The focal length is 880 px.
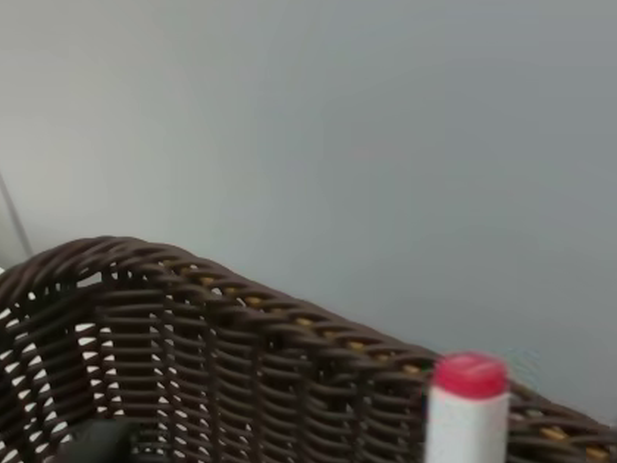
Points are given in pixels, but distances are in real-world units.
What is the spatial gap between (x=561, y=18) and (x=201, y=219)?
23.8 centimetres

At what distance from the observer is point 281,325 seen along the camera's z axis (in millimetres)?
312

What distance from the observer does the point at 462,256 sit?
1.206ft

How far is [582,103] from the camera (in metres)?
0.299

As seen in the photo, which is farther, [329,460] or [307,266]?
[307,266]

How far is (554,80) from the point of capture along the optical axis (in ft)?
0.987

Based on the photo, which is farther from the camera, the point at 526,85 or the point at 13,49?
the point at 13,49

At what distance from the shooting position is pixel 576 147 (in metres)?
0.310

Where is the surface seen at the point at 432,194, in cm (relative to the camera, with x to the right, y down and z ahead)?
(5.1, -1.5, 36.1)

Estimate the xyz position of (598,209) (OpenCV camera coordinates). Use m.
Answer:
(0.106, -0.008, 0.319)

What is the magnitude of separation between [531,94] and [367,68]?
0.229ft

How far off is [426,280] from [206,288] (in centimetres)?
10.4

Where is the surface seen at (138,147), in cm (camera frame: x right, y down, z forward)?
(-8.9, -4.4, 47.3)

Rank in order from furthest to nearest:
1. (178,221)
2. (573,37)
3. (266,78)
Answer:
(178,221) → (266,78) → (573,37)

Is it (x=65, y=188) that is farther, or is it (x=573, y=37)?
(x=65, y=188)

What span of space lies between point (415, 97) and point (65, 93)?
228 millimetres

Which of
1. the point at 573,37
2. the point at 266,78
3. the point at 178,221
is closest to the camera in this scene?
the point at 573,37

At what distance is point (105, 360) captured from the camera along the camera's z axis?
1.215 feet

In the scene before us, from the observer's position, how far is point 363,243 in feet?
1.303

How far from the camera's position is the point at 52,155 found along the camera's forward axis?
528mm

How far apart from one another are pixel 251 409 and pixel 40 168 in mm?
270

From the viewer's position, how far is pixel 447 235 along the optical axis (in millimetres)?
366

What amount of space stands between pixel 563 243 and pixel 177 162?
8.25 inches
